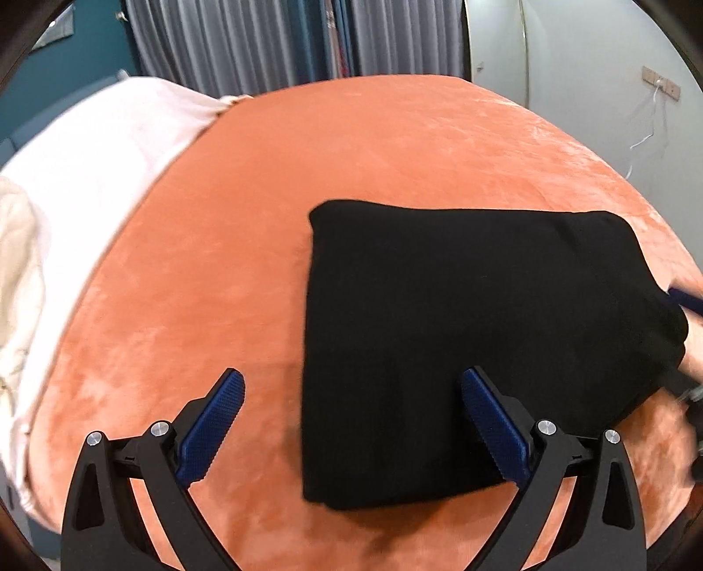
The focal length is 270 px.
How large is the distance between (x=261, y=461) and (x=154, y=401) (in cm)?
10.8

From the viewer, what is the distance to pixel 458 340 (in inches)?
5.72

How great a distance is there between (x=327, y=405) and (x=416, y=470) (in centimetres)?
5.7

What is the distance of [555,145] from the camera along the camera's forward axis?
0.394m

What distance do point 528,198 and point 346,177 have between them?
9.23 inches

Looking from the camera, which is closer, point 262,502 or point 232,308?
point 262,502

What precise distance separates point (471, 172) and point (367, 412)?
0.328 m

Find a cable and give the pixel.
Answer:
[653, 113]

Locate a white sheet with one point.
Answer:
[101,145]

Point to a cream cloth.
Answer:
(17, 272)

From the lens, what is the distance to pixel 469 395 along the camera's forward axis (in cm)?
11.1

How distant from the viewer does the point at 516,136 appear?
413 millimetres

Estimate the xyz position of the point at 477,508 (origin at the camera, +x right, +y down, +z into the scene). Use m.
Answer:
(0.067, 0.115, 0.102)

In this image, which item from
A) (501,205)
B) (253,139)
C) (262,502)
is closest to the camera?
(262,502)

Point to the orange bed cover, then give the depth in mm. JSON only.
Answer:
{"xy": [333, 167], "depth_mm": 353}

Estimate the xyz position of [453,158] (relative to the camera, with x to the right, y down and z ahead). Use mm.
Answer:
(147, -201, 346)

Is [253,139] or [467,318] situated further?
[253,139]

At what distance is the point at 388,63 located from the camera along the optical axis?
1.259 metres

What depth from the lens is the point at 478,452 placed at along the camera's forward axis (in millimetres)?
108

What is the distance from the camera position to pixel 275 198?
0.316 metres

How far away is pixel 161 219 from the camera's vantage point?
1.137ft

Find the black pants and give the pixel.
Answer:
(475, 343)
